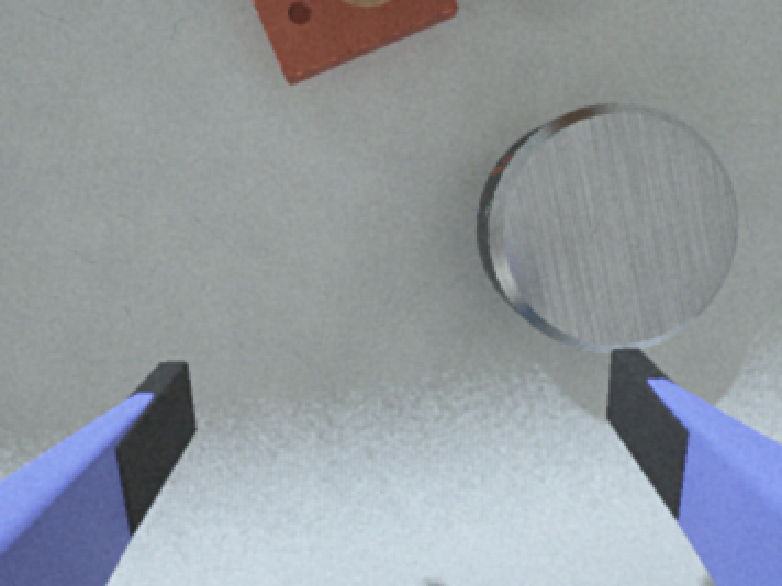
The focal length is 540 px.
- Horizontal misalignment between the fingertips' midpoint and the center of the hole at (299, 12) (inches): 4.6
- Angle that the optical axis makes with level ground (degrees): 80
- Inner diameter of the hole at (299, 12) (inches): 0.3
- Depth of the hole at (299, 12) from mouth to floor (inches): 0.2
